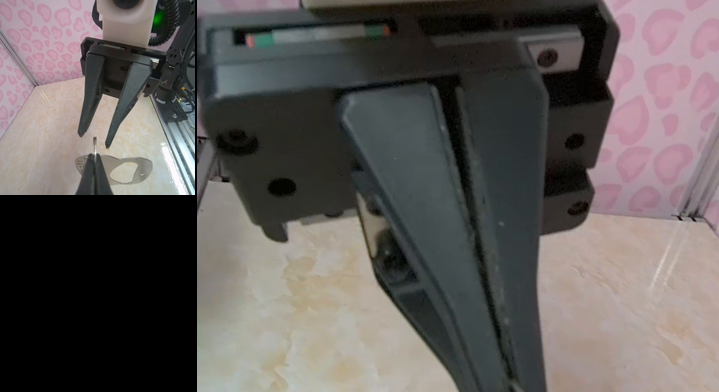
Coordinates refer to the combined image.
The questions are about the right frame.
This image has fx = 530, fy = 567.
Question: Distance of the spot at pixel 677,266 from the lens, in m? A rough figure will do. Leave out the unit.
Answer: 0.69

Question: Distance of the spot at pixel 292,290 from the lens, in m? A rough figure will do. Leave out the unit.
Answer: 0.53

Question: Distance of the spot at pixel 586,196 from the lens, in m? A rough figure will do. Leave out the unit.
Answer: 0.17

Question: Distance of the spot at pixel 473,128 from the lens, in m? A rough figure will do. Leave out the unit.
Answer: 0.12

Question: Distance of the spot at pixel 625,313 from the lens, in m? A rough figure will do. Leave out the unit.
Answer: 0.59

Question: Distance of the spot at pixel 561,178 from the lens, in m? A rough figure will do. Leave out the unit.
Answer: 0.17

